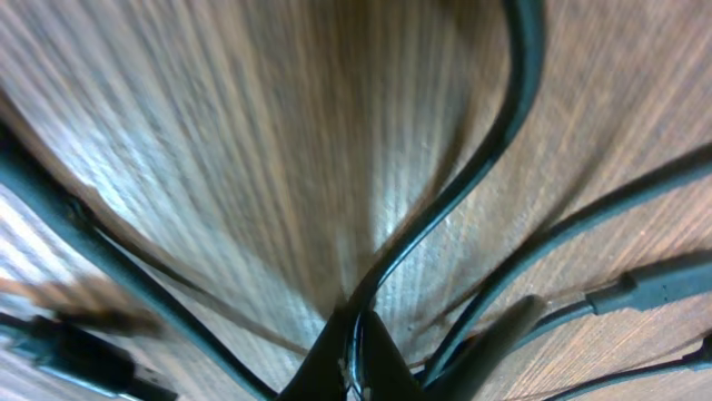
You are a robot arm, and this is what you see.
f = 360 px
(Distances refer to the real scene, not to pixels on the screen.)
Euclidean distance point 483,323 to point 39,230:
11.2 cm
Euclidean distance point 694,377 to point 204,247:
28.8 cm
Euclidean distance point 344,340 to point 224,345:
3.9 cm
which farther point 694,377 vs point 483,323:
Point 694,377
